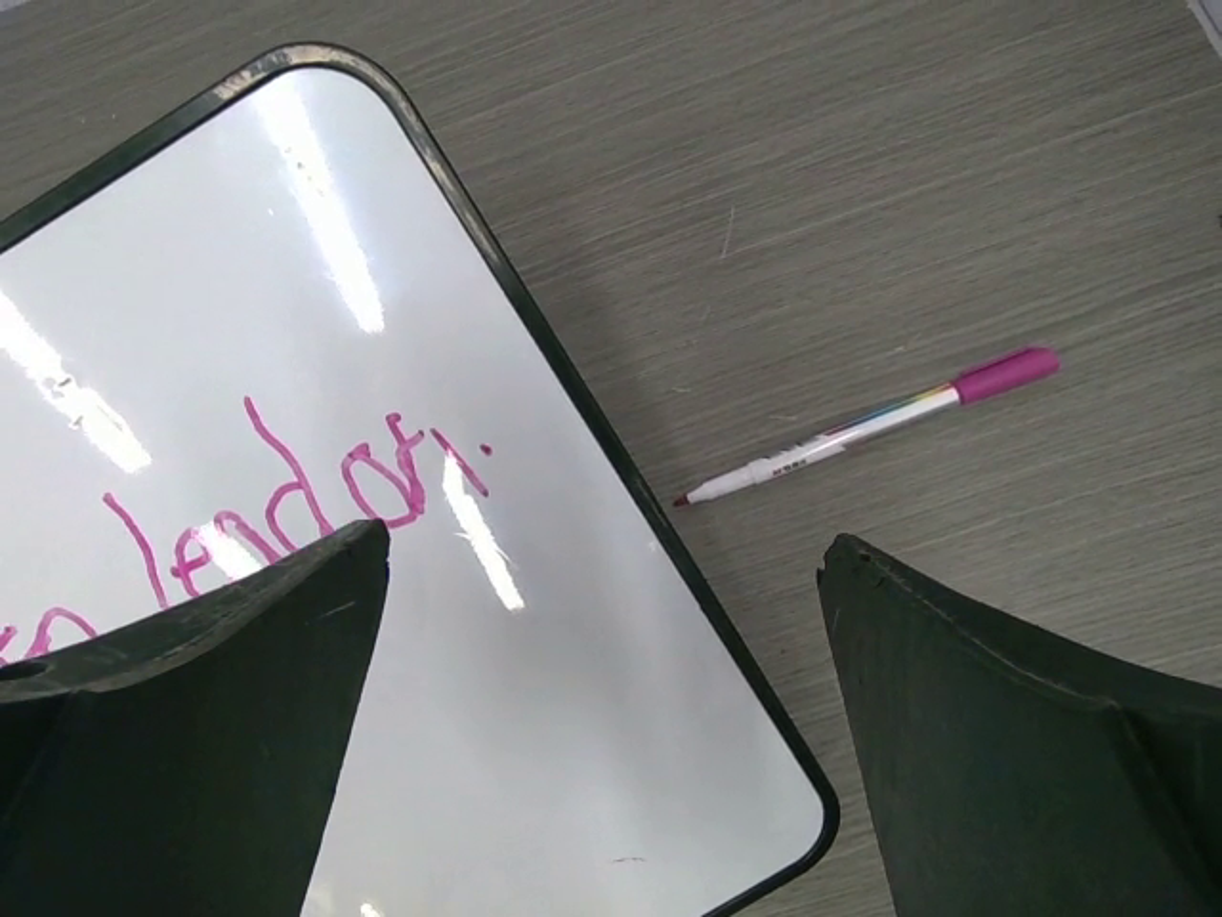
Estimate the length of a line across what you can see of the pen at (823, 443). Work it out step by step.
Actual size: about 16.7 cm
Edges: (676, 499), (1055, 355)
Size in pixels = sqrt((1055 - 676)^2 + (499 - 355)^2) = 405 px
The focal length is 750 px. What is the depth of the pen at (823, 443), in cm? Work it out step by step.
Distance from the camera = focal length * actual size / size in pixels = 750 * 16.7 / 405 = 30.9 cm
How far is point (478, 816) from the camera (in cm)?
23.9
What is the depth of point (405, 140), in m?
0.185
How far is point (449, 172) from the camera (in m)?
0.189
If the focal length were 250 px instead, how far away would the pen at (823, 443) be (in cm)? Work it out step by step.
Distance from the camera = focal length * actual size / size in pixels = 250 * 16.7 / 405 = 10.3 cm
